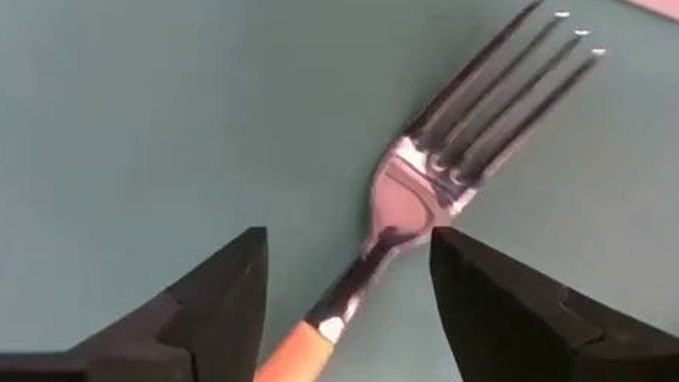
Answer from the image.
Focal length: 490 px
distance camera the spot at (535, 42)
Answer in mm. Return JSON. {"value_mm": 128}
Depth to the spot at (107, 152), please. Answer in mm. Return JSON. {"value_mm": 117}
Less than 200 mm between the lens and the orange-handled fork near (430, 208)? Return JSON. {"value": true}
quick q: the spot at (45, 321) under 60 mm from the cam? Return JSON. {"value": false}
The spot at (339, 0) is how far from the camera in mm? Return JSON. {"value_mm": 120}
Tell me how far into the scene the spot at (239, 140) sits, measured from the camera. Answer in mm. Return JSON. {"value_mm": 121}
